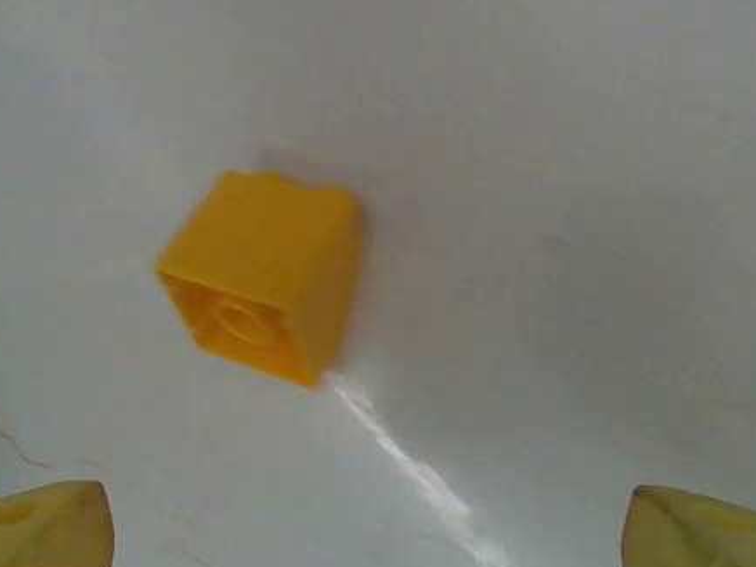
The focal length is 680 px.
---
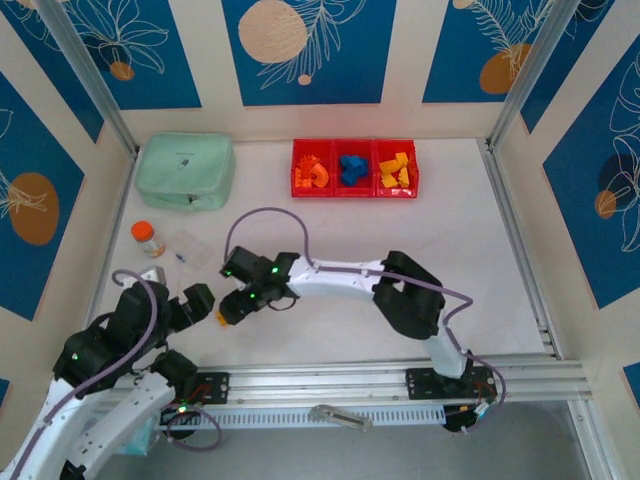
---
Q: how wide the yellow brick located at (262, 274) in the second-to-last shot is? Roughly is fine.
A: 0.04 meters
